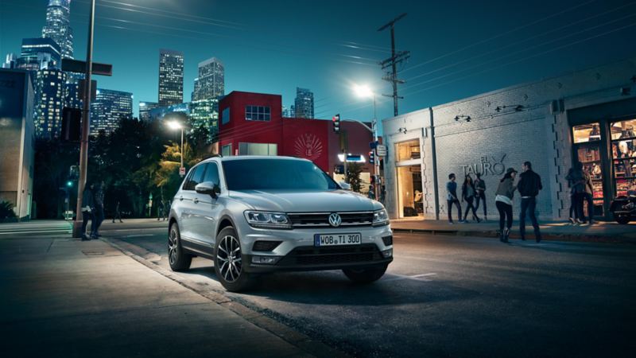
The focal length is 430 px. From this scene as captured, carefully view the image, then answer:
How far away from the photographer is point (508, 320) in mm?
3836

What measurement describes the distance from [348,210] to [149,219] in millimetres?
34686

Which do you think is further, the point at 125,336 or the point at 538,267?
the point at 538,267

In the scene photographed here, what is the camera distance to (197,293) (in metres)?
5.18

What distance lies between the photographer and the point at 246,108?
4322 centimetres

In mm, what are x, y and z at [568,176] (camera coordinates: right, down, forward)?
(8573, -95, 14828)

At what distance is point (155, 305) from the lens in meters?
4.52

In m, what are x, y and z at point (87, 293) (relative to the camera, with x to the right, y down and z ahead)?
(-2.80, 1.39, 5.25)

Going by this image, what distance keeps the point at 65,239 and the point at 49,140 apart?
169 feet

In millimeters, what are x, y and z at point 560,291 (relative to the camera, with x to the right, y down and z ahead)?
(2802, 1298, 4988)

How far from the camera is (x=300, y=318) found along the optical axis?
405cm

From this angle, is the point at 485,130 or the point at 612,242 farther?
the point at 485,130

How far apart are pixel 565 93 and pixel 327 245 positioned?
643 inches

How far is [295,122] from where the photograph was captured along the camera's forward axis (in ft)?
151

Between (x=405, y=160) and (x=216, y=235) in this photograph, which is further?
(x=405, y=160)

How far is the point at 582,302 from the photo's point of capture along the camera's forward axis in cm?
442

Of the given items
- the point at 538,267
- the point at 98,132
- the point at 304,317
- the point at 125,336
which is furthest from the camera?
the point at 98,132

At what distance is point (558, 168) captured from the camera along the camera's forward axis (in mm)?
17422

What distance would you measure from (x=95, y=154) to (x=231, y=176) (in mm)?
56033

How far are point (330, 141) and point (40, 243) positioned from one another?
3748cm

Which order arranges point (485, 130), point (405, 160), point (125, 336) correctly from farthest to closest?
point (405, 160) > point (485, 130) > point (125, 336)

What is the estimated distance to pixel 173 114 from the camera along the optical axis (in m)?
58.2

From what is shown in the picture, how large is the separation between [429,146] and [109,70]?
15.7 metres
